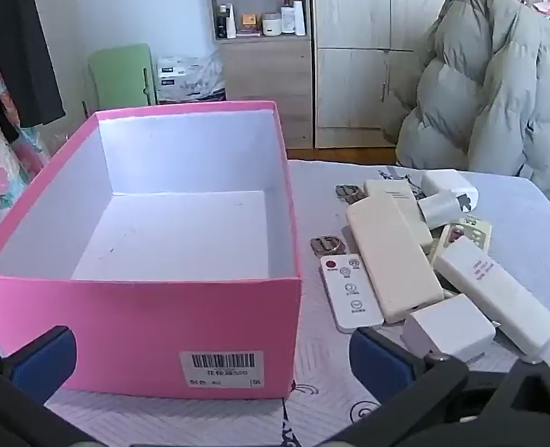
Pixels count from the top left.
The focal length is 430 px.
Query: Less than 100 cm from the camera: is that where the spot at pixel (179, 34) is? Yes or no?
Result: no
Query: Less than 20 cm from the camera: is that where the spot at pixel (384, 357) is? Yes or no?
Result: yes
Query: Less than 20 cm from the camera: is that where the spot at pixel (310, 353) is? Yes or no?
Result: no
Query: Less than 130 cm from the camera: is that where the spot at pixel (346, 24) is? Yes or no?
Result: no
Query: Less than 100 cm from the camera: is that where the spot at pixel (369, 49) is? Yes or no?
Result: no
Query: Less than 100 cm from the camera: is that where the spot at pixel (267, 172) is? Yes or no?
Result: yes
